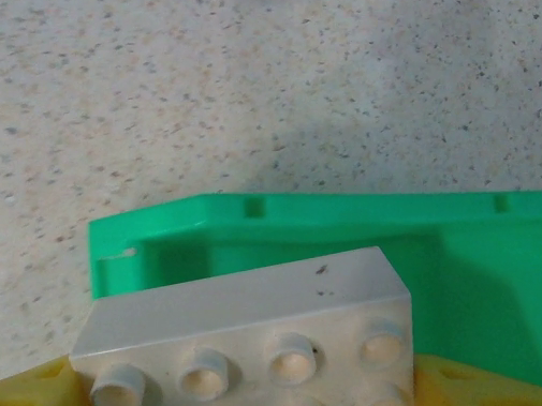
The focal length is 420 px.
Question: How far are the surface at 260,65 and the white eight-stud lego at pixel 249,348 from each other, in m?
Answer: 0.176

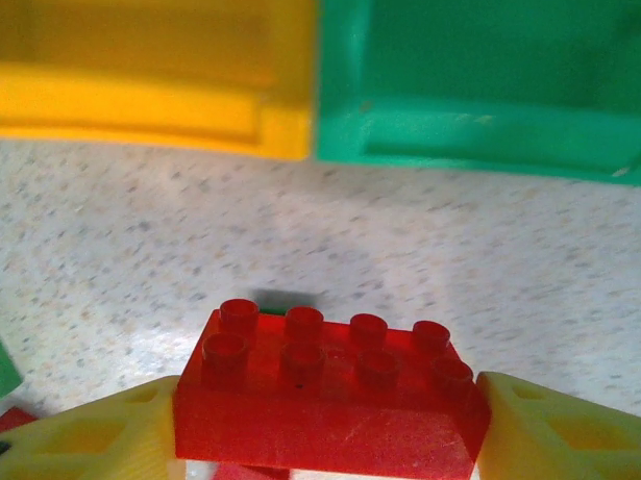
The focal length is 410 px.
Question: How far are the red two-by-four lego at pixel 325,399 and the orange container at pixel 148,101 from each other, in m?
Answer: 0.102

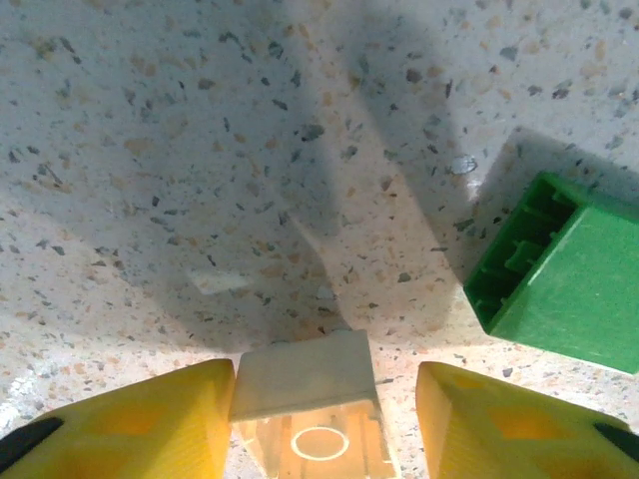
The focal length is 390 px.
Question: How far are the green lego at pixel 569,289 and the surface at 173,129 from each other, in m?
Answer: 0.080

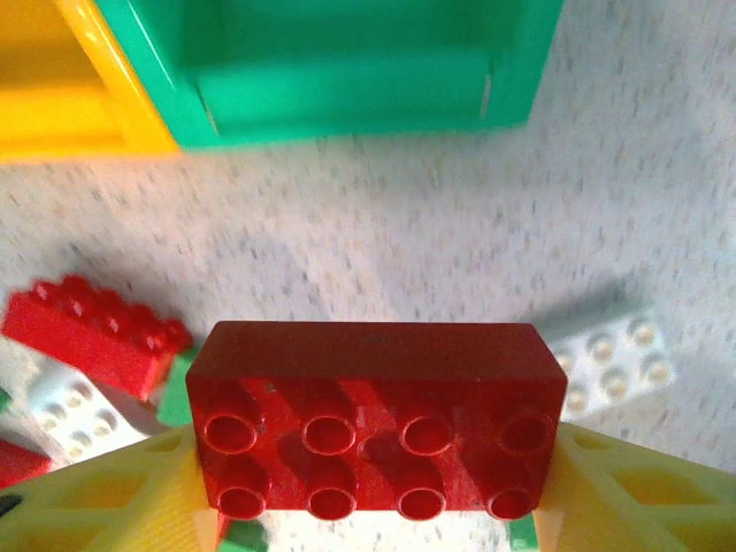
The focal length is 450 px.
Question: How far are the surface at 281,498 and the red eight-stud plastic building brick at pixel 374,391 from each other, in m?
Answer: 0.029

